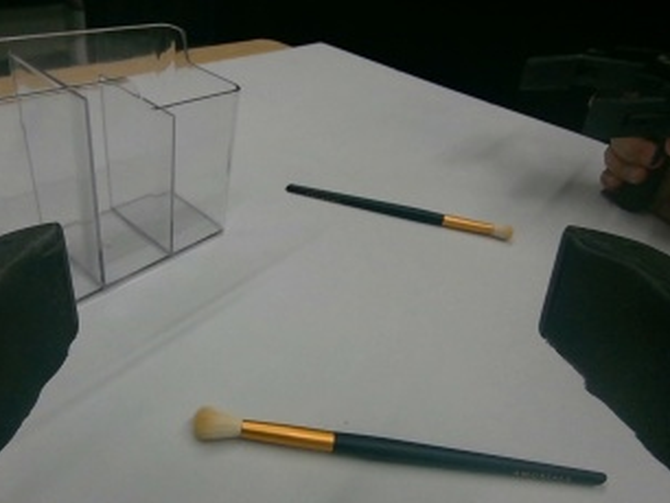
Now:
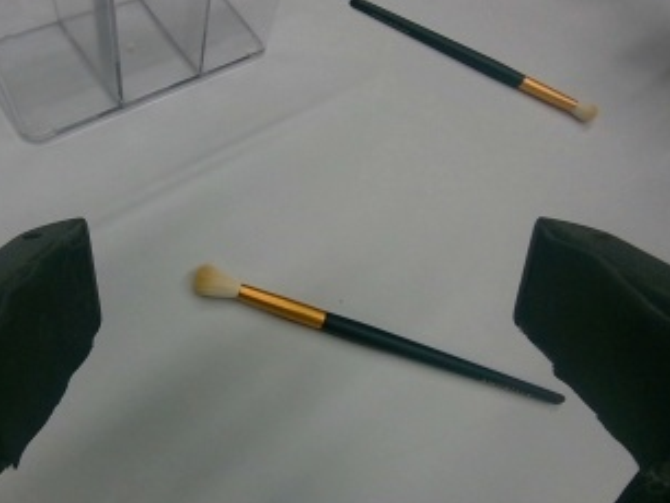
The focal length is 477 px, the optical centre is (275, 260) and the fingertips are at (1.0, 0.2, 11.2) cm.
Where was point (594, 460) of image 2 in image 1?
out of view
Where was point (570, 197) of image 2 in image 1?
[522, 297]
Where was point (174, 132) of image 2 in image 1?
[154, 303]
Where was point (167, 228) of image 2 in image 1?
[159, 382]
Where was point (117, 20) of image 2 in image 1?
[100, 224]
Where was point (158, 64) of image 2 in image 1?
[133, 252]
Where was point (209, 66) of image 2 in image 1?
[178, 247]
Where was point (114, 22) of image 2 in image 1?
[98, 225]
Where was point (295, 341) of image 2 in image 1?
[309, 470]
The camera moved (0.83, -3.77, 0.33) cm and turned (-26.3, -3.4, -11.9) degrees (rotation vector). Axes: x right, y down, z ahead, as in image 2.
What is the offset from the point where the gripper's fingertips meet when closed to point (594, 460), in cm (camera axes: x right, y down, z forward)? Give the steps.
In image 1: out of view, so can't triangulate
Depth by eye ≈ 19.8 cm
Right of the camera ≈ 13.4 cm
Down from the camera ≈ 8.4 cm
From the fingertips = (right, down, depth) - fingertips = (13.4, 8.4, 19.8) - (1.0, 0.2, 11.2) = (12.4, 8.2, 8.6) cm
Is that point where the fingertips would close? no
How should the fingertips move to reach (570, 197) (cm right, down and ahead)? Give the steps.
In image 1: (522, 297)
Lens distortion: small
With the camera's turn undone = (522, 297) rotated by (26.3, 3.4, 11.9) degrees = (582, 128)
Parallax in y = 128 - 197 = -69 px
Pixels from centre = 128 - 260 = -132 px
Depth = (focal length · move down - pixels from centre · move ahead) / parallax = (477 · (-3.77) - (-132) · 0.33) / (-69) = (-1798.29 - (-43.56)) / (-69) = -1754.73 / (-69) = 25.4 cm
Right of the camera = (x - centre x) · depth / focal length = (570 - 275) · 25.4 / 477 = 15.7 cm
Down from the camera = (y - centre y) · depth / focal length = (197 - 260) · 25.4 / 477 = -3.4 cm
From the fingertips = (right, down, depth) - fingertips = (15.7, -3.4, 25.4) - (1.0, 0.2, 11.2) = (14.7, -3.6, 14.2) cm
Is that point where the fingertips would close? no
